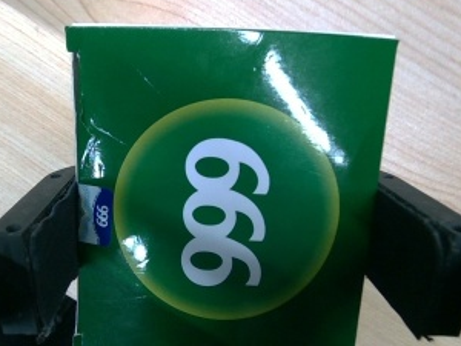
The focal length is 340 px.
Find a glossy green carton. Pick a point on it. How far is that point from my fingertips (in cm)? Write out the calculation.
Where the fingertips would meet: at (211, 180), depth ≈ 11.2 cm
Glossy green carton: at (229, 131), depth ≈ 7.8 cm
Ahead = object depth - fingertip depth = 7.8 - 11.2 = -3.4 cm
Right of the fingertips ≈ 0.2 cm
Down from the fingertips ≈ -1.3 cm
Straight-line distance = √(ahead² + right² + down²) = √((-3.4)² + 0.2² + (-1.3)²) = 3.6 cm
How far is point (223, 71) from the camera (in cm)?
7.6
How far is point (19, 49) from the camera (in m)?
0.16
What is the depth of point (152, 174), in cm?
8.0
